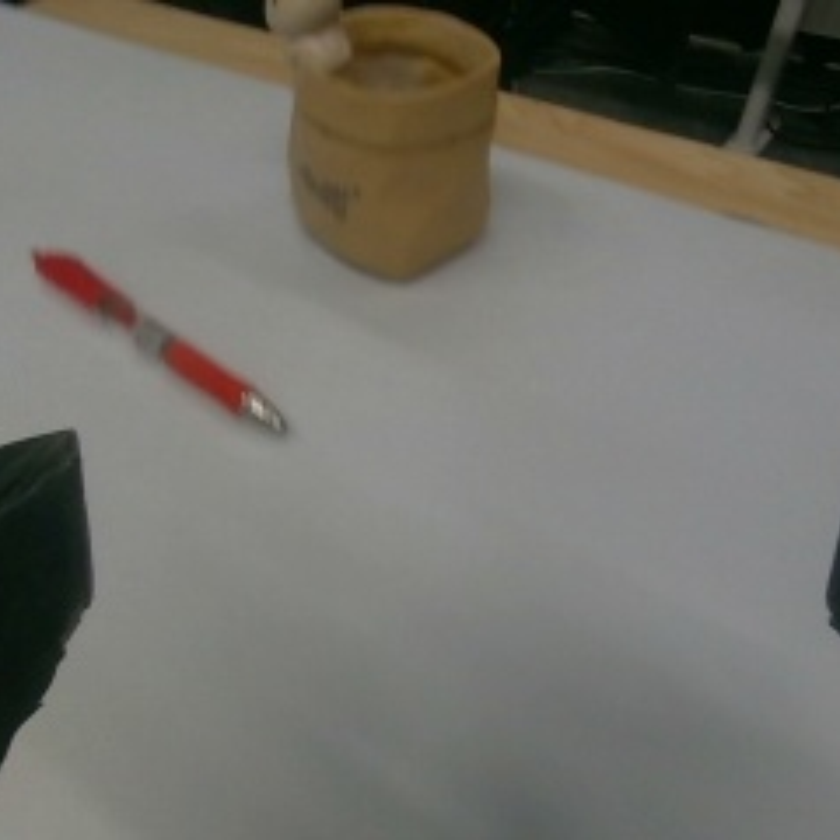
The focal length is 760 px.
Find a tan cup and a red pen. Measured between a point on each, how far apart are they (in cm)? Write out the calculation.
Tan cup: pixel (393, 113), depth ≈ 25.2 cm
Red pen: pixel (64, 271), depth ≈ 30.8 cm
Difference across the image ≈ 13.9 cm
Depth difference = 30.8 - 25.2 = 5.6 cm
Distance = sqrt(difference across the image^2 + depth difference^2) = sqrt(13.9^2 + 5.6^2) = 15.0 cm
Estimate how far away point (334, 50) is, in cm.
26.9
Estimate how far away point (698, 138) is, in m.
1.699
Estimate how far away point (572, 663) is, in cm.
19.9
